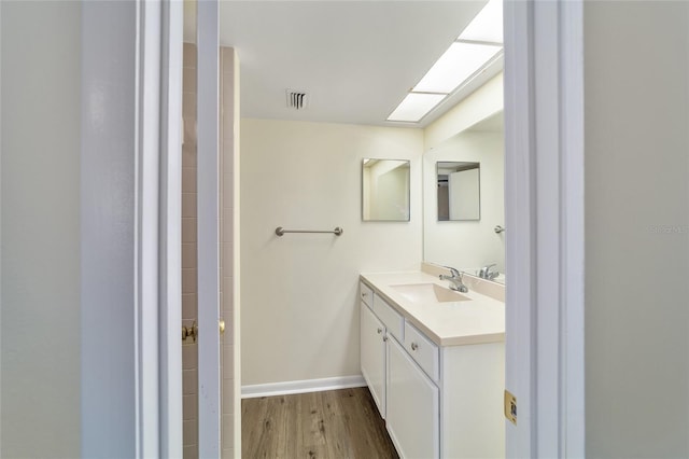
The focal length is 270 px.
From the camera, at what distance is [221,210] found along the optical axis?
131cm

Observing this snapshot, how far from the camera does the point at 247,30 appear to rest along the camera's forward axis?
115cm

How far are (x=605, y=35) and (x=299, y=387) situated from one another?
7.95 feet

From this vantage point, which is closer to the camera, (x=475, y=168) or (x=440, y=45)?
(x=440, y=45)

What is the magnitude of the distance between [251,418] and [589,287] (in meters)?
2.10

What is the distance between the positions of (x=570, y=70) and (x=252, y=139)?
198cm

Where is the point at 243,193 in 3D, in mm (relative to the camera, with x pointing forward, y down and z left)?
(2020, -273, 763)

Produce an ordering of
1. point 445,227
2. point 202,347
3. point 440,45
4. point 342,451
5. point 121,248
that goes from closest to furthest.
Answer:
point 121,248 → point 202,347 → point 440,45 → point 342,451 → point 445,227

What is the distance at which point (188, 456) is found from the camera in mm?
1127

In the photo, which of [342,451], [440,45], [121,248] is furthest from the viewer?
[342,451]

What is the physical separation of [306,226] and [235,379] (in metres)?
1.13

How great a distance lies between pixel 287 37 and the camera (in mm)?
1188

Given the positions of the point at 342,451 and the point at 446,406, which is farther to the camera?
the point at 342,451

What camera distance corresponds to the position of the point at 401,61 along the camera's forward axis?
1364 millimetres

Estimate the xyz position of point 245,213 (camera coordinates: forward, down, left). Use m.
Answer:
(2.03, -0.12, 0.75)

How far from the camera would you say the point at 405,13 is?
1.06m

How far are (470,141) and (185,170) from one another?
163 cm

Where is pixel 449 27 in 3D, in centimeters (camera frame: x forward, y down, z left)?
(113, -85, -44)

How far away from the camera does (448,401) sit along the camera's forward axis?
3.37ft

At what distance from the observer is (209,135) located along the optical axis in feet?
1.38

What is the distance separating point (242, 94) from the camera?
167cm

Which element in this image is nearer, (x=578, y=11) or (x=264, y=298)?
(x=578, y=11)

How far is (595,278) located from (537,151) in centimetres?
25
